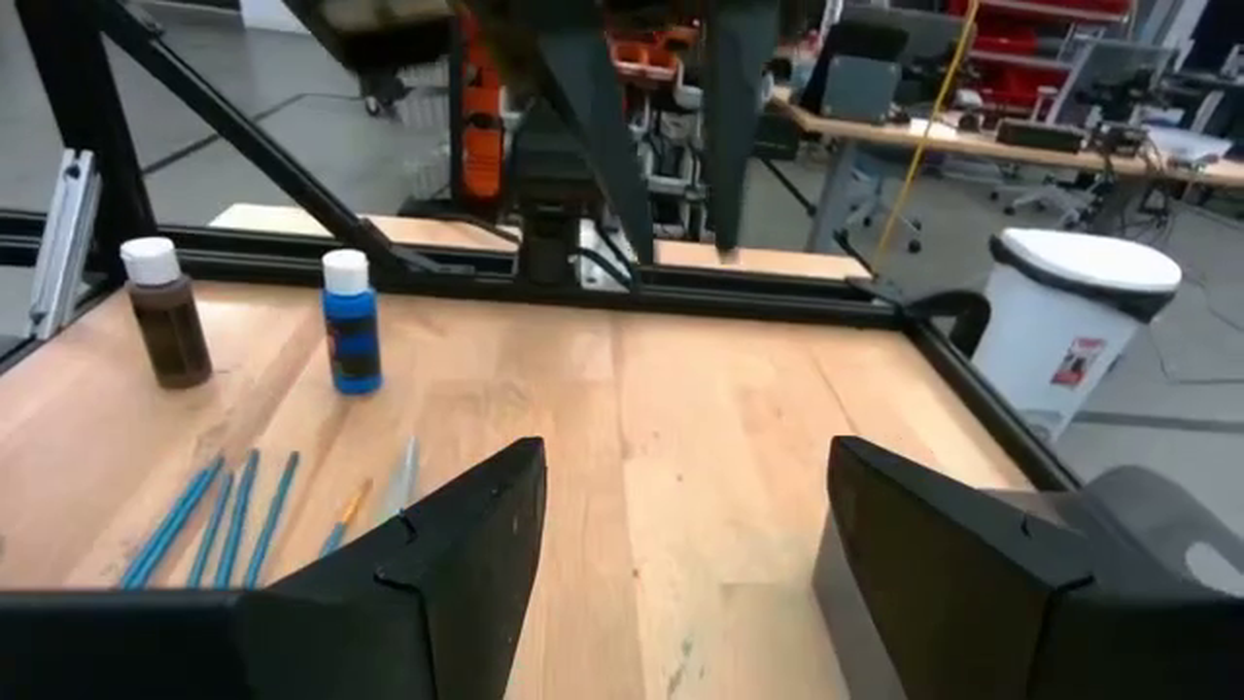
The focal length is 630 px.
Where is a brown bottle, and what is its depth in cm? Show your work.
Pixel: (166, 310)
Endpoints: (146, 237), (186, 387)
Span in the image = sqrt((186 - 146)^2 + (387 - 237)^2) = 155 px
Real span: about 10.2 cm
Distance from the camera = focal length * real span / span in the image = 630 * 10.2 / 155 = 41.5 cm
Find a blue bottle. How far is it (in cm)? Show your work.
Pixel: (350, 323)
Endpoints: (343, 248), (359, 395)
Span in the image = sqrt((359 - 343)^2 + (395 - 248)^2) = 148 px
Real span: about 10.4 cm
Distance from the camera = focal length * real span / span in the image = 630 * 10.4 / 148 = 44.3 cm
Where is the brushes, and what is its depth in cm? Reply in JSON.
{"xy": [216, 512], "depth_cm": 34.0}
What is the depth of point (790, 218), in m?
3.40
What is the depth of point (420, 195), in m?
2.81
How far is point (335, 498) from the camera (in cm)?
36.1
